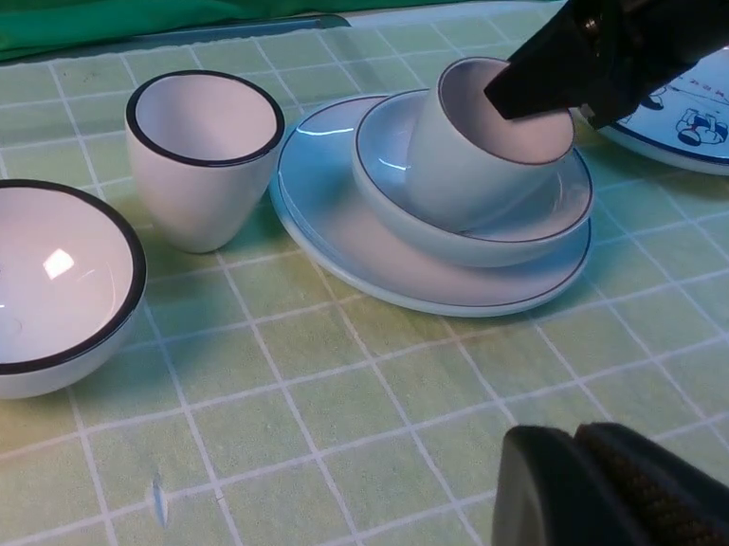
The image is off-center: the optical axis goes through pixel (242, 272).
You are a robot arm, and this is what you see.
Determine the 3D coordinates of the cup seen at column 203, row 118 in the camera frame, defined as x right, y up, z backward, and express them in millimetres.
[-19, 79, -440]
